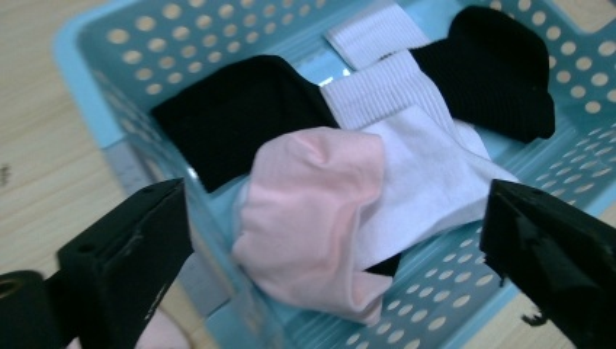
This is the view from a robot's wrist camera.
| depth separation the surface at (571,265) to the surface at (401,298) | 119 millimetres. |
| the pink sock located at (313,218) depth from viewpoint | 180 millimetres. |
